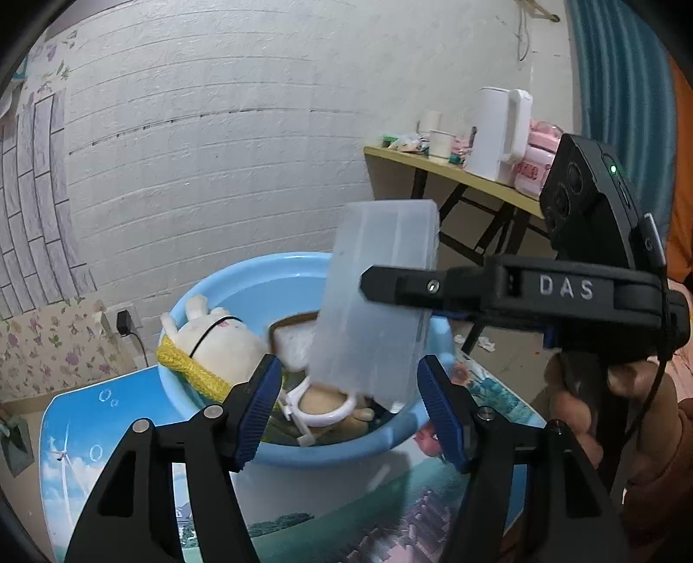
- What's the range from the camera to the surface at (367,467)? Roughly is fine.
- Approximately 20 cm.
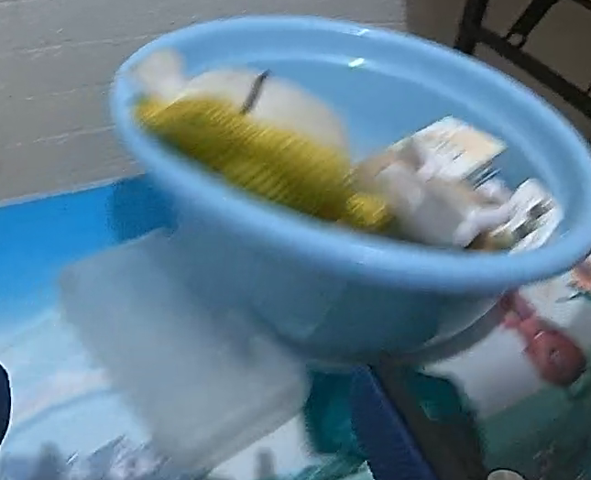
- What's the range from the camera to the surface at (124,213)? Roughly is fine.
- Approximately 33 cm.
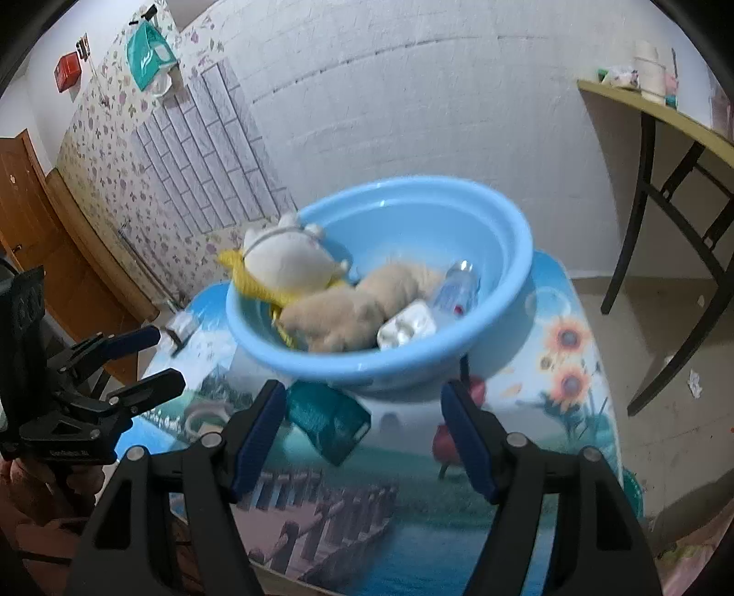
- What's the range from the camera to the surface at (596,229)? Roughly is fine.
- Approximately 63 cm.
